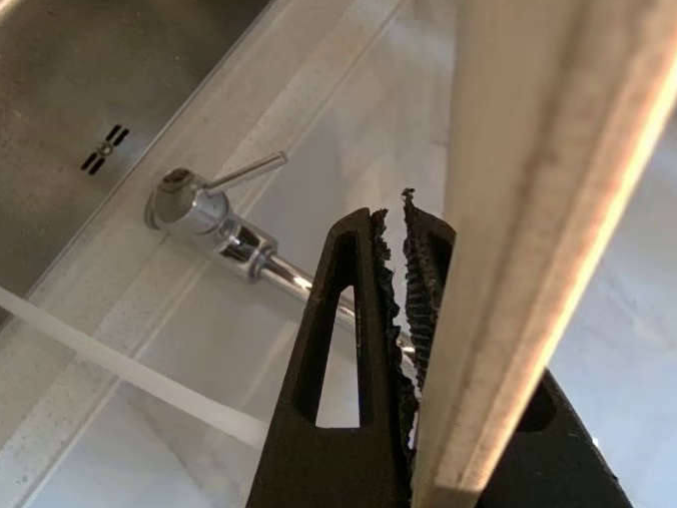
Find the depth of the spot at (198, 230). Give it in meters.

The spot at (198, 230) sits about 0.586 m away.

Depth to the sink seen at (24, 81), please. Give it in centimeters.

Depth: 53.1 cm.

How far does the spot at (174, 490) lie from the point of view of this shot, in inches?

The spot at (174, 490) sits about 22.0 in away.

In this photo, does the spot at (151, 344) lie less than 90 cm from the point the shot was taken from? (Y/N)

Y

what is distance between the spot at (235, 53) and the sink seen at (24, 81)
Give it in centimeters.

I get 17.6 cm.

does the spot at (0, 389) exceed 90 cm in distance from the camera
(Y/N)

N

